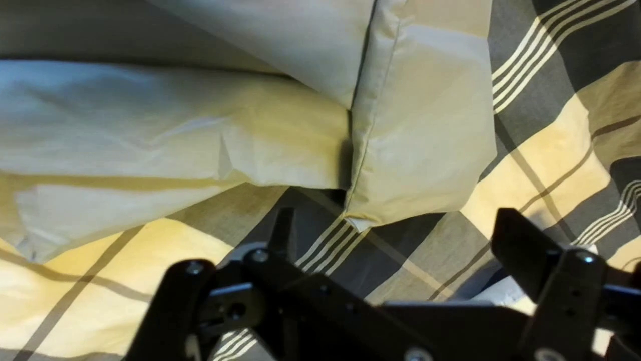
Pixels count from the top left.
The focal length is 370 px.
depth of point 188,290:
98mm
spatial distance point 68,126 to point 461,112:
262mm
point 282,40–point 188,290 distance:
160mm
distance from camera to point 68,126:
212mm
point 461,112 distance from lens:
279mm
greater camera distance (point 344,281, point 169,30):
Point 344,281
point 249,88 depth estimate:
239mm
